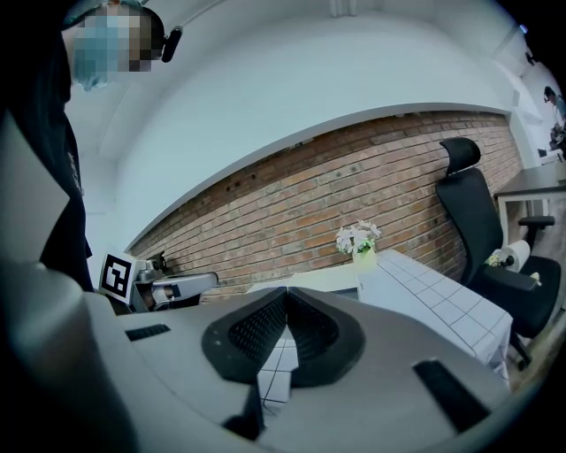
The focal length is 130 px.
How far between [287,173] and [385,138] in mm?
595

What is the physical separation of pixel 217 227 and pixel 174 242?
603 millimetres

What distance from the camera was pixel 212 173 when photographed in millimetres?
688

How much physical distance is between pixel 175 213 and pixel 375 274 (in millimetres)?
1461

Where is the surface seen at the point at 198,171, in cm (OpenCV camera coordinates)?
(-53.7, -32.5, 72.0)

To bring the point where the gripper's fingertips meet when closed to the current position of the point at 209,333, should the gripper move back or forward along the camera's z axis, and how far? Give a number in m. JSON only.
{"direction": "back", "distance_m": 0.066}

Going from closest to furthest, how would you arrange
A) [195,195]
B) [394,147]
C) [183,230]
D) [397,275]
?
[397,275], [394,147], [195,195], [183,230]

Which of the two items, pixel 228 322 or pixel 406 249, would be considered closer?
pixel 228 322

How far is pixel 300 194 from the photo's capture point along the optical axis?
706mm

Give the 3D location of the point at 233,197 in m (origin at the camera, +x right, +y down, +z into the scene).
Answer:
(-0.331, -0.164, 0.818)

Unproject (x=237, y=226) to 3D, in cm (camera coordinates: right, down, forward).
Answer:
(-29.8, 2.3, 81.8)

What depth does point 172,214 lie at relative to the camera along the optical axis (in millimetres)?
1010

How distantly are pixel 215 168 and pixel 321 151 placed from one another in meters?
0.600

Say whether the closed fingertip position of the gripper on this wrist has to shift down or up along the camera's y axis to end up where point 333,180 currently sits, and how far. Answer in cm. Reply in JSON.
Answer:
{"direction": "up", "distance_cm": 27.4}

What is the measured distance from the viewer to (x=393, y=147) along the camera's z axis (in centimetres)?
55.6

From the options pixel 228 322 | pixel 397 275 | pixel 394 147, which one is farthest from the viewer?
pixel 394 147

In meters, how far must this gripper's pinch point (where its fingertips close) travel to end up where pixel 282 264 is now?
0.671

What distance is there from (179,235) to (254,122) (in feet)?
3.505

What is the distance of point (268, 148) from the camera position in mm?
624

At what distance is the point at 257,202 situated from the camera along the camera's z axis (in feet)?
2.539

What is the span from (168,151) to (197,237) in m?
0.766

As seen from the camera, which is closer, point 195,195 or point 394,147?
point 394,147

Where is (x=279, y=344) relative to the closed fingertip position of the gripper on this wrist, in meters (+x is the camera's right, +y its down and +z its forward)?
(-0.005, 0.267, 0.174)

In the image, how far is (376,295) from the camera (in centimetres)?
32.2

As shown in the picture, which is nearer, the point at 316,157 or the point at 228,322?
the point at 228,322

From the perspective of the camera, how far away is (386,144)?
565 millimetres

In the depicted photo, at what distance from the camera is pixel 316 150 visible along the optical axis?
67.0 cm
